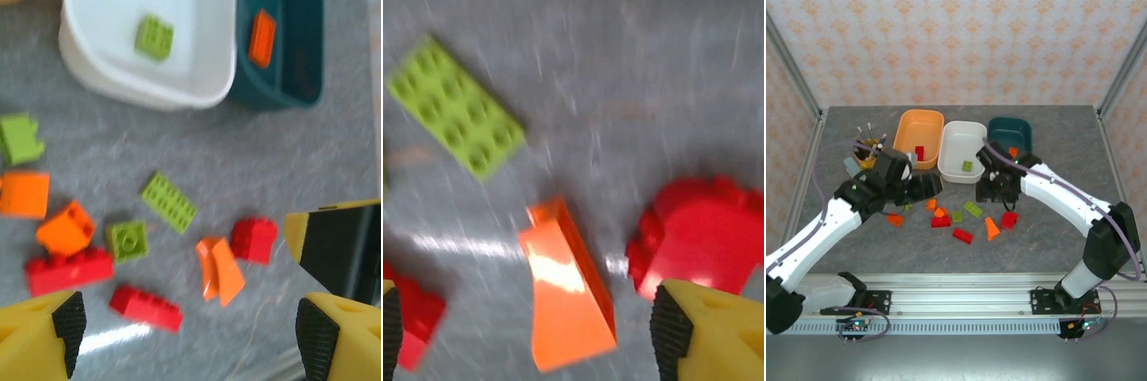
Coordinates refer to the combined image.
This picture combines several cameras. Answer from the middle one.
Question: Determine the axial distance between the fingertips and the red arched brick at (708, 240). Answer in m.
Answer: Approximately 0.073 m.

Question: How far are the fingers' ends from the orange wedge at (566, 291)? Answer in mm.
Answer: Looks like 105 mm.

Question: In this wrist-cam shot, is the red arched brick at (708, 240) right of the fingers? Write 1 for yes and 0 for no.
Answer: 1

